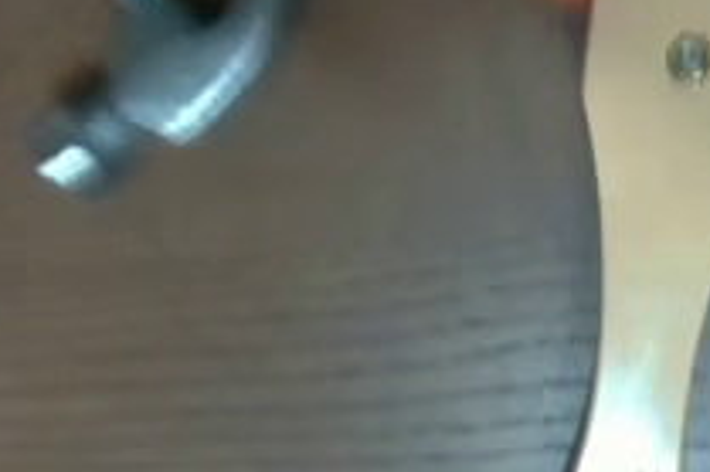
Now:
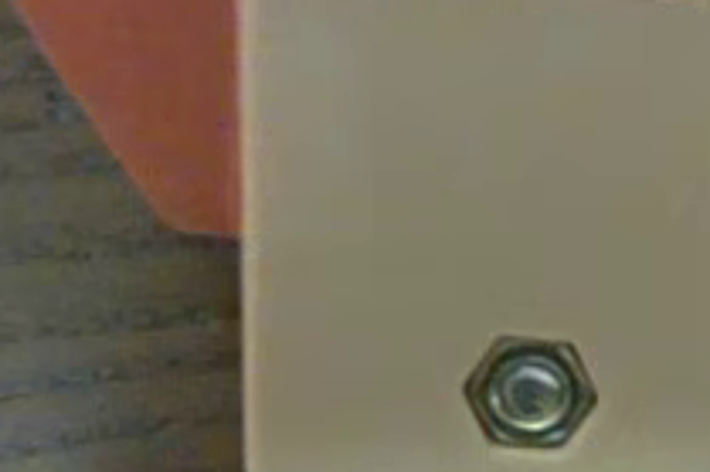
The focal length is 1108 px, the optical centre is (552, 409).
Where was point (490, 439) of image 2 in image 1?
[673, 75]
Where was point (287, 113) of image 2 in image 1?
out of view
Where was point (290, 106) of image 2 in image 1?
out of view
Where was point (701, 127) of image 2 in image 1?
out of view
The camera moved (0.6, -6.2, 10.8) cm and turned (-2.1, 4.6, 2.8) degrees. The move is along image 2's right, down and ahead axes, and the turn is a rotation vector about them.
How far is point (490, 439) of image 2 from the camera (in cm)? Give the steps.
Match in image 1: (673, 75)
Lens distortion: small
With the camera's turn undone = (673, 75) rotated by (2.1, -4.6, -2.8) degrees = (567, 29)
Disparity in y = 29 - 439 = -410 px
Pixels from centre = 29 - 409 = -380 px
Depth = (focal length * move down - pixels from centre * move ahead) / disparity = (1108 * (-6.2) - (-380) * 10.8) / (-410) = (-6869.6 - (-4104)) / (-410) = -2765.6 / (-410) = 6.7 cm
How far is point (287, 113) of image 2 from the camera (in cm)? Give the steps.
Match in image 1: out of view, so can't triangulate
Depth ~ 5.8 cm
